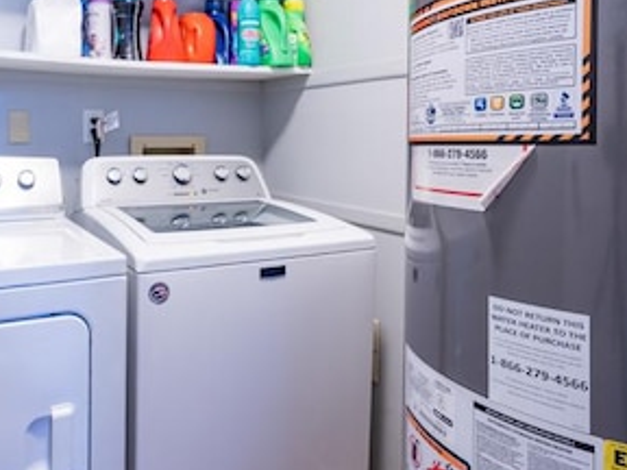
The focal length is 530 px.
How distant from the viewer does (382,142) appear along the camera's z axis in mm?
1836

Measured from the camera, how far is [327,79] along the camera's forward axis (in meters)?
2.01

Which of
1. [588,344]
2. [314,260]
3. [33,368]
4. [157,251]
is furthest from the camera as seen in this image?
[314,260]

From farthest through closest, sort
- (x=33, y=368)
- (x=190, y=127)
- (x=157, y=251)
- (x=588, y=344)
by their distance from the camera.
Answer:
(x=190, y=127), (x=157, y=251), (x=33, y=368), (x=588, y=344)

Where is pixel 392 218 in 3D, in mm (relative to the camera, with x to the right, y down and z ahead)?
(233, -68, 1833)

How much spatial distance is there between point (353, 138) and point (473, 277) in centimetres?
121

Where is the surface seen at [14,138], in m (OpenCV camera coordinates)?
(-1.11, -0.35, 1.74)

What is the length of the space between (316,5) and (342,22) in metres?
0.19

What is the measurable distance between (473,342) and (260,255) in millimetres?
689

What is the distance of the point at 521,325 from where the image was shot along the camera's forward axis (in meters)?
0.77

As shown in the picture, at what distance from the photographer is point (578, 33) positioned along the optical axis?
2.19ft

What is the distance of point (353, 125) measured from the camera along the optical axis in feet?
6.36

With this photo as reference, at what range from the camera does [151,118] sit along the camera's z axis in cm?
206

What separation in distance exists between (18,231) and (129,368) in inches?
20.3

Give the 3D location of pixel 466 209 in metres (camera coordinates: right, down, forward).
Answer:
(0.20, -0.04, 0.80)

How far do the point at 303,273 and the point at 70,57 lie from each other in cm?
103

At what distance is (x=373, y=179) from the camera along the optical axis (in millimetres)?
1889

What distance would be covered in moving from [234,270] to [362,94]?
88 centimetres

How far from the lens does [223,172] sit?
6.31 feet

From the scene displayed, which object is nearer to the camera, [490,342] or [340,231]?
[490,342]

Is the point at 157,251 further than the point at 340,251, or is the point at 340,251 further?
the point at 340,251

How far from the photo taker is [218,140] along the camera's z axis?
230cm

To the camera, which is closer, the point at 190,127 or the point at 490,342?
the point at 490,342
